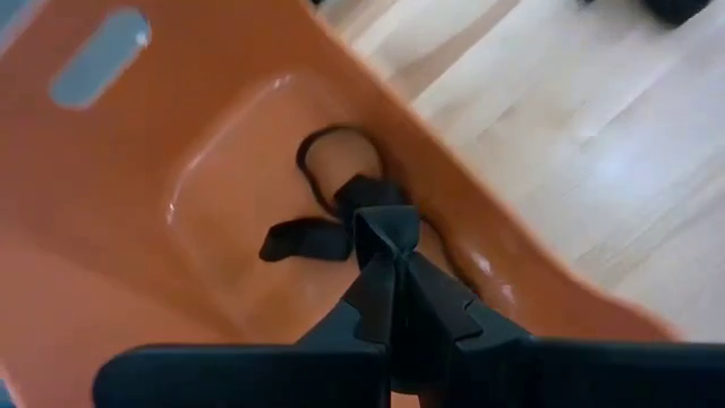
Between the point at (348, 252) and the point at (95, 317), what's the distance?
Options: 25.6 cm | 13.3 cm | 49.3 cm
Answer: 13.3 cm
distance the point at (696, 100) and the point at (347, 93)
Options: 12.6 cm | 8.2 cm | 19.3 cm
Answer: 19.3 cm
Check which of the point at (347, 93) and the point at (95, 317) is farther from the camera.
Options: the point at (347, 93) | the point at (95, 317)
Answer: the point at (347, 93)
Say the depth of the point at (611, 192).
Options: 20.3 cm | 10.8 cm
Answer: 20.3 cm
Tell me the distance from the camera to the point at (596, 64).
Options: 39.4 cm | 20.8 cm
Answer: 20.8 cm
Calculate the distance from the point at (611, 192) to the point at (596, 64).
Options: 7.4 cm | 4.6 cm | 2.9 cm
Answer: 7.4 cm
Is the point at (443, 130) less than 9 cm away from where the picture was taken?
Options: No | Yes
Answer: No
